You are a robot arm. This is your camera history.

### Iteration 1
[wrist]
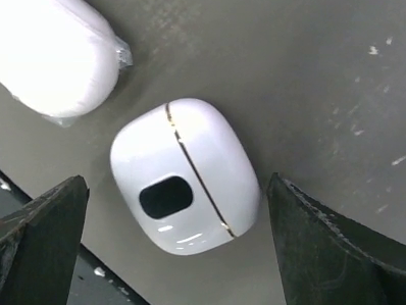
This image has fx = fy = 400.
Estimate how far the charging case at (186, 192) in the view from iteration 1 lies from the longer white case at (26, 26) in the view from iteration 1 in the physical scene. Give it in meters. 0.074 metres

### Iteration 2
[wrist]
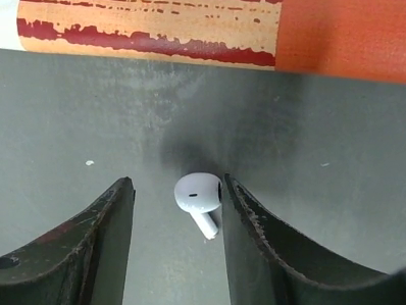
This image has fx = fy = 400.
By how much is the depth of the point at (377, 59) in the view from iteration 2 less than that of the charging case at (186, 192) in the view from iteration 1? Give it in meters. 0.028 metres
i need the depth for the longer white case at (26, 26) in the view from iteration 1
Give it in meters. 0.122 metres
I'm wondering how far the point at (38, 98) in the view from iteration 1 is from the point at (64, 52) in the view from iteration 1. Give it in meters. 0.019 metres
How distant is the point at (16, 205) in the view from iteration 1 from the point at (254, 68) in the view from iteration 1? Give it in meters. 0.111 metres
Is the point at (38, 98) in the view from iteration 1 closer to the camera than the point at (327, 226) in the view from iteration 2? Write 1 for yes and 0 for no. 1
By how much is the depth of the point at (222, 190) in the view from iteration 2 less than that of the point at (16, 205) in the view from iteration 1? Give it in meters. 0.022 metres
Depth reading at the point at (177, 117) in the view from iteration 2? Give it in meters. 0.149 metres
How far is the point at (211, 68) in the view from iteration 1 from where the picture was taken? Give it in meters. 0.144 metres
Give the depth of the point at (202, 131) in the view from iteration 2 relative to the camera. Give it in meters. 0.149 metres
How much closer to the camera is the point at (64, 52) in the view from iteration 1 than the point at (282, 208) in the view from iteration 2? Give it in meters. 0.030 metres
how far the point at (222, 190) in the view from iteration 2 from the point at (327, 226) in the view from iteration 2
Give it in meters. 0.043 metres
